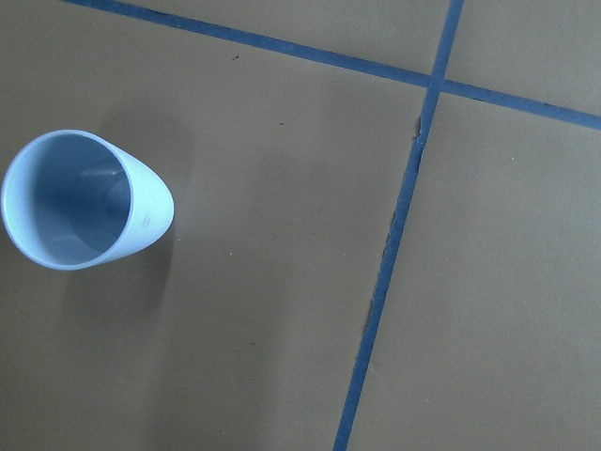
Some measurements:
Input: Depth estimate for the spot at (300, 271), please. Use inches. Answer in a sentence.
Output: By my estimate, the spot at (300, 271) is 13.5 inches from the camera.
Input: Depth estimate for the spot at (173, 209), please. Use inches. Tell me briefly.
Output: The depth at the spot at (173, 209) is 13.6 inches.
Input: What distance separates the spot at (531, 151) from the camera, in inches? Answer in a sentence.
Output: The estimated depth of the spot at (531, 151) from the camera is 13.3 inches.
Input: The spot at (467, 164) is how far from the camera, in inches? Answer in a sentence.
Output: Looking through the camera, the spot at (467, 164) is about 13.3 inches away.
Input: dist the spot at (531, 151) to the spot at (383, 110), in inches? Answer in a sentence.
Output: distance from the spot at (531, 151) to the spot at (383, 110) is roughly 4.7 inches
